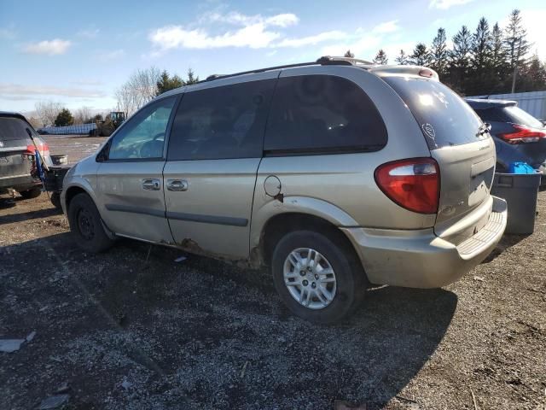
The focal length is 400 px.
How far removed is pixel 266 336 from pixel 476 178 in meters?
2.00

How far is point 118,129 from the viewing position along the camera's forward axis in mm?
4590

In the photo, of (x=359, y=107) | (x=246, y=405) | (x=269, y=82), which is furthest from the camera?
(x=269, y=82)

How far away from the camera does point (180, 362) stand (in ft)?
9.25

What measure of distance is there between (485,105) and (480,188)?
3.85 meters

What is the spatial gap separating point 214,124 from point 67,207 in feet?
9.41

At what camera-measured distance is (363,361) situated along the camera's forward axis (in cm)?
273

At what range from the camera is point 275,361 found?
2789mm

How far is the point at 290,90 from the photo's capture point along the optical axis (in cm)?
319

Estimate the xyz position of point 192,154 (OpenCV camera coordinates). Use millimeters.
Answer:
(-745, -469, 3732)

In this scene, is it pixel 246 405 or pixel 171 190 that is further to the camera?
pixel 171 190

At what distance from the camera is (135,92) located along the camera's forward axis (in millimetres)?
62969

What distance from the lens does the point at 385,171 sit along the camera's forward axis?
8.57 feet

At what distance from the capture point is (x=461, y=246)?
2838mm

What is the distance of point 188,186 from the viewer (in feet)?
12.1

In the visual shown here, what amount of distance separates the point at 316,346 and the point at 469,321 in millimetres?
1242

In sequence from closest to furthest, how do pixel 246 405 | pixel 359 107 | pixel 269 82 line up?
1. pixel 246 405
2. pixel 359 107
3. pixel 269 82

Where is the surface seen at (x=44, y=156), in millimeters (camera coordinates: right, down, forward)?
(-4441, -938, 7863)

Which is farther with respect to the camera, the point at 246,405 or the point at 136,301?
the point at 136,301

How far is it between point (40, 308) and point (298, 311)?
2.41 metres

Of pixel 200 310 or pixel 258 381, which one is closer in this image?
pixel 258 381

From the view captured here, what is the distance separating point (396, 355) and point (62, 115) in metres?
77.3

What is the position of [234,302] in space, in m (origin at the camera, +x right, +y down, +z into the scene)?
(-0.35, 0.89, 3.69)
